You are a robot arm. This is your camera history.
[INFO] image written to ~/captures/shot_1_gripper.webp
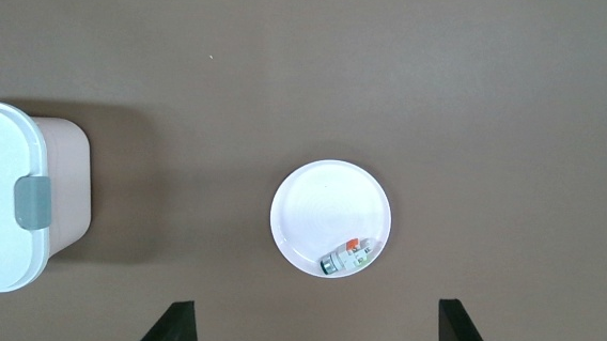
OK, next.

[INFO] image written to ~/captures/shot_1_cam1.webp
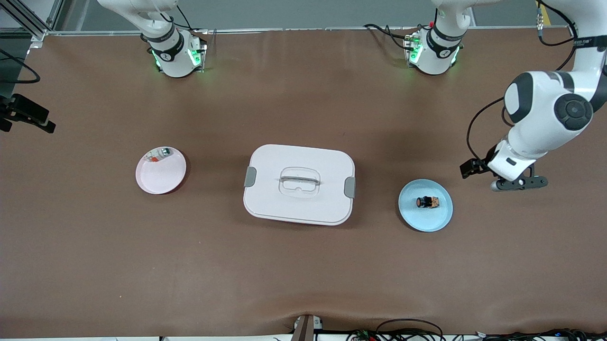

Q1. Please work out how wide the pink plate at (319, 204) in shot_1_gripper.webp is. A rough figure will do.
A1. 18 centimetres.

